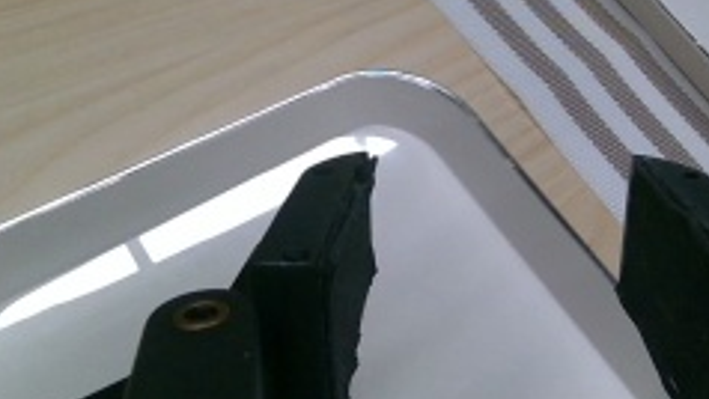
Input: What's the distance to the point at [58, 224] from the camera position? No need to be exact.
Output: It's about 16 cm away.
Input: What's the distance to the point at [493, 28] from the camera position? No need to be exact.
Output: It's about 24 cm away.
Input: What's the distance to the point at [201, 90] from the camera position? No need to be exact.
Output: It's about 21 cm away.
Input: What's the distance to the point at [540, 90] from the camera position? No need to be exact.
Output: It's about 23 cm away.
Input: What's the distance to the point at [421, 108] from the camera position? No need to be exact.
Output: It's about 20 cm away.
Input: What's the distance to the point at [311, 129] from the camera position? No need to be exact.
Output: It's about 19 cm away.
